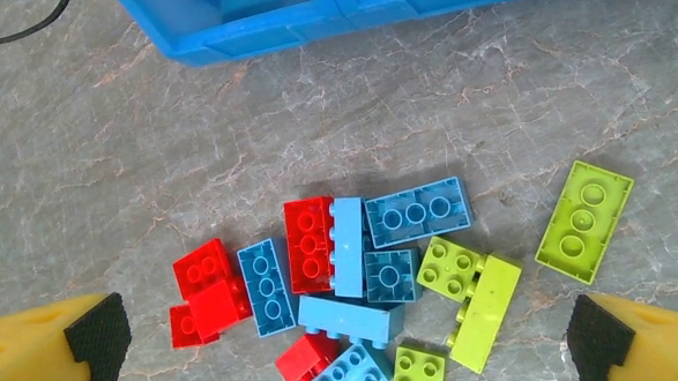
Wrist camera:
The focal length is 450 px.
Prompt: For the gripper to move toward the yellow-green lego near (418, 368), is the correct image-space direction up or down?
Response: down

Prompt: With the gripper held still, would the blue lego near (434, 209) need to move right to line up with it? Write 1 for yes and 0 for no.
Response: 0

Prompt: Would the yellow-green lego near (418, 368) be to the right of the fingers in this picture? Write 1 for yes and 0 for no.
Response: 1

